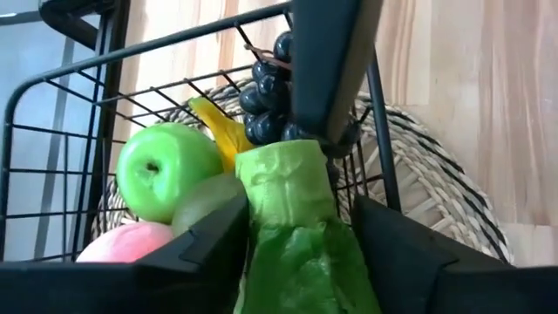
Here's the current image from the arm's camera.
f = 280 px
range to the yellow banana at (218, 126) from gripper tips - 111 millimeters
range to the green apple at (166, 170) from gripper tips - 125 millimeters
